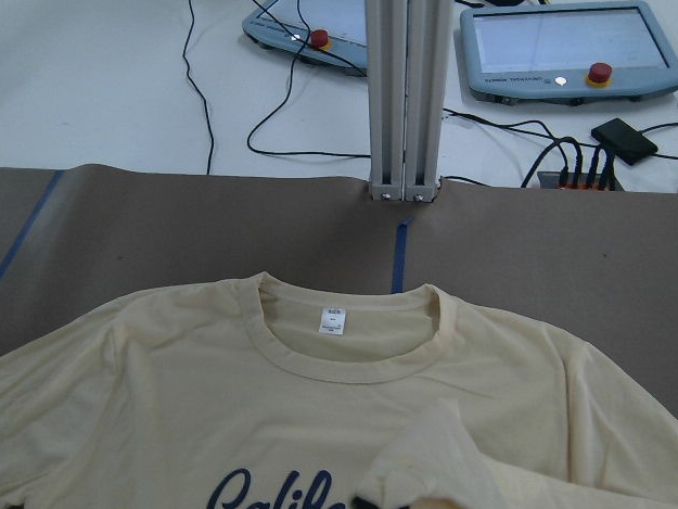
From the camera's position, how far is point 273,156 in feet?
2.367

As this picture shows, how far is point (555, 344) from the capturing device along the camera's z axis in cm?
41.2

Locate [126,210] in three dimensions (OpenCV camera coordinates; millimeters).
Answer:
(-229, -48, 539)

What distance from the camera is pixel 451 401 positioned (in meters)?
0.392

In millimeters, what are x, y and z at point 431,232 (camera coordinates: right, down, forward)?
(90, -21, 488)

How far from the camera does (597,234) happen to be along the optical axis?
0.472m

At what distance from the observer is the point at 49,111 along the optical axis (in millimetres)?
822

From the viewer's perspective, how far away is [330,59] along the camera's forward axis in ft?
2.627

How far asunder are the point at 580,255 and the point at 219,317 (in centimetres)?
33.4

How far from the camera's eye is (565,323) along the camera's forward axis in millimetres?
423

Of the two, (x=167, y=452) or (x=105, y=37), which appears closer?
(x=167, y=452)

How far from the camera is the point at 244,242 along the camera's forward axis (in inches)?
19.70

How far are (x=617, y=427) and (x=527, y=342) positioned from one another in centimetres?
8.6

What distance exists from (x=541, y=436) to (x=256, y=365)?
0.751 feet

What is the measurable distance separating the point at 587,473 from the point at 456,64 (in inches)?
25.49

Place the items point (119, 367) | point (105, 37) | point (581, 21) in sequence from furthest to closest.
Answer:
point (105, 37)
point (581, 21)
point (119, 367)

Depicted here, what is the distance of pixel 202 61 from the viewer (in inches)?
34.36

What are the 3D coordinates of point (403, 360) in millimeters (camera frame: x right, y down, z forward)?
(53, 88, 414)

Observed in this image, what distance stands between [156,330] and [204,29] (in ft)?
2.272

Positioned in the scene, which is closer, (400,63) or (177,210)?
(400,63)

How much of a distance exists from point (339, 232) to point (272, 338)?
12.6cm

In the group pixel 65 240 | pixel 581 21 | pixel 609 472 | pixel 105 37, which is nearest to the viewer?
pixel 609 472
